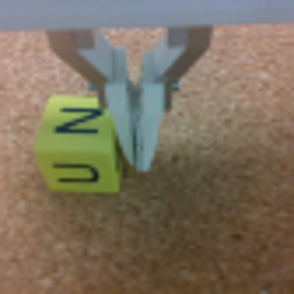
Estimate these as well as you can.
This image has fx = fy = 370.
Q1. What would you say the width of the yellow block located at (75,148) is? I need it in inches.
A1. roughly 1.5 in

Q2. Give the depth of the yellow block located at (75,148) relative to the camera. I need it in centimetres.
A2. Depth: 16.9 cm.

